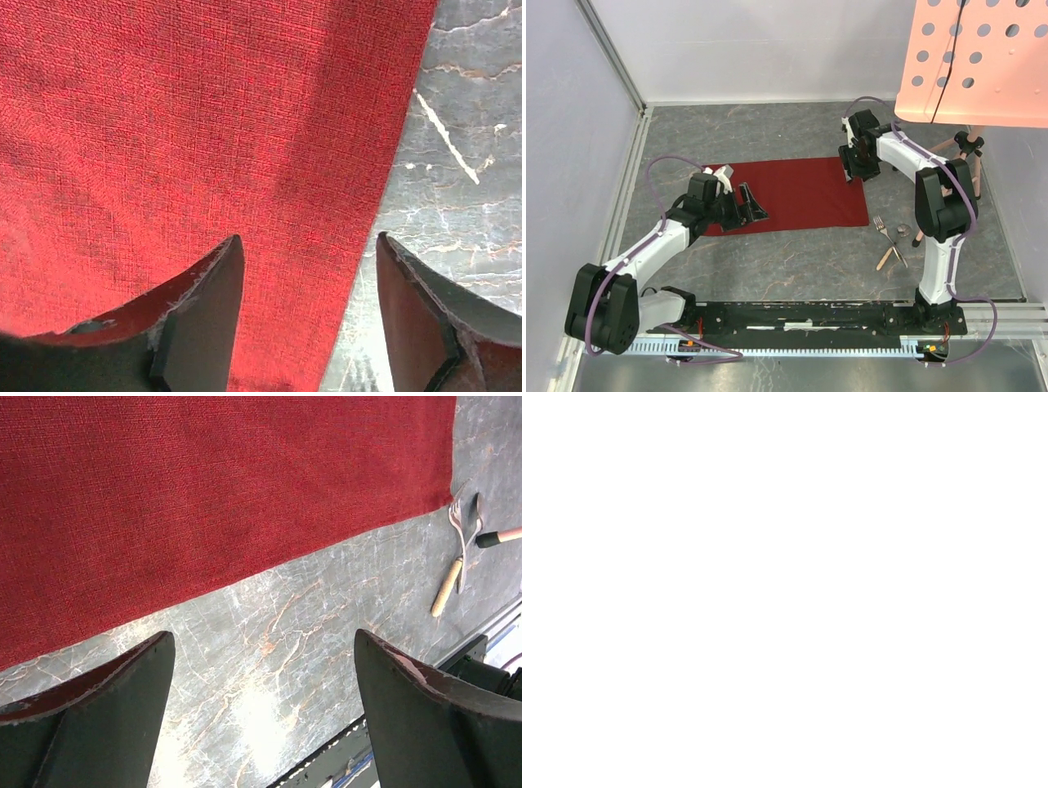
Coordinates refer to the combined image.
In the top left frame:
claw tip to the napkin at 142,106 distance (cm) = 7.9
